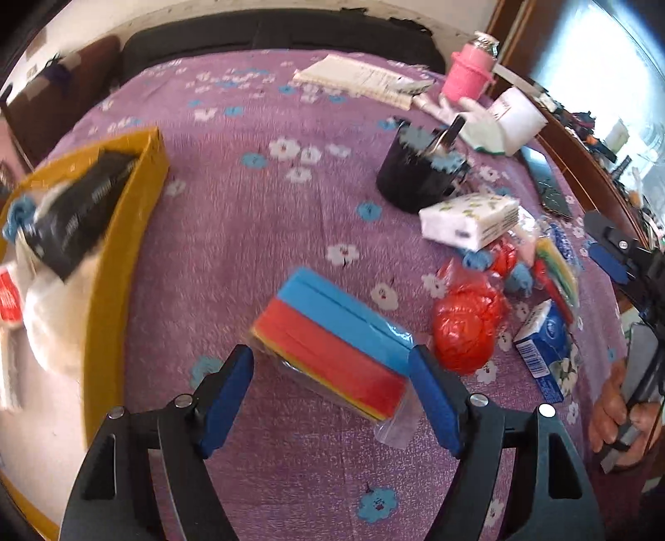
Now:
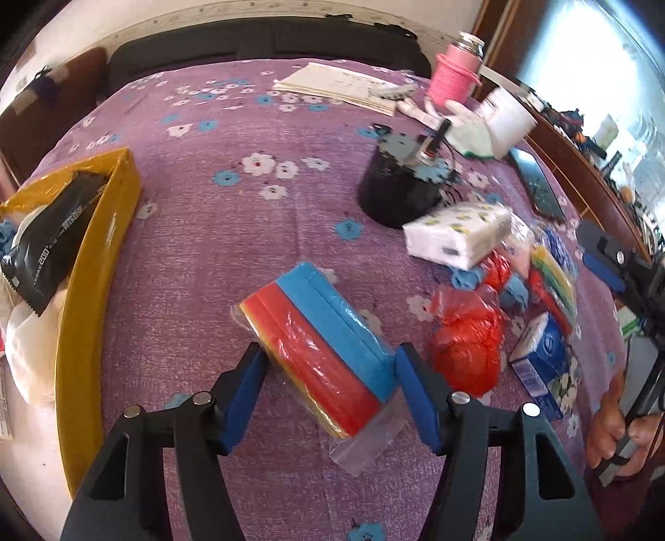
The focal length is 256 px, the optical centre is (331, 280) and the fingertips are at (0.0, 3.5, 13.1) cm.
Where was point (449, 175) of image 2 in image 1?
[462, 167]
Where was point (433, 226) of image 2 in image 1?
[446, 211]
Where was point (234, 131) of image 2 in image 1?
[259, 118]
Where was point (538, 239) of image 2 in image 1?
[543, 232]
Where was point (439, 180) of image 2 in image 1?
[452, 171]
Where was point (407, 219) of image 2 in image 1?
[423, 205]
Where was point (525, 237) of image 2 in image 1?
[531, 229]
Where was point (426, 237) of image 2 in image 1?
[439, 222]
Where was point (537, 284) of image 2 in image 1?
[541, 272]
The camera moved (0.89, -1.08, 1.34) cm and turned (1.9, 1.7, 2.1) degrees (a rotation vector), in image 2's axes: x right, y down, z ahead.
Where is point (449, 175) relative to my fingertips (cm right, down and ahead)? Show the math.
In image 1: (462, 167)
Lens distortion: too large to triangulate
Depth by eye ≈ 15.9 cm
Right of the camera ≈ 8.5 cm
Down from the camera ≈ -7.5 cm
From the fingertips = (right, down, depth) - fingertips = (8.5, -7.5, 15.9) - (0.0, 3.5, 13.1) = (8.5, -11.0, 2.8) cm
Between the fingers? no
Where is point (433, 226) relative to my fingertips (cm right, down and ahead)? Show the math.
In image 1: (446, 211)
Lens distortion: too large to triangulate
Depth by eye ≈ 14.9 cm
Right of the camera ≈ 6.4 cm
Down from the camera ≈ -3.3 cm
From the fingertips = (right, down, depth) - fingertips = (6.4, -3.3, 14.9) - (0.0, 3.5, 13.1) = (6.4, -6.8, 1.8) cm
Between the fingers? no
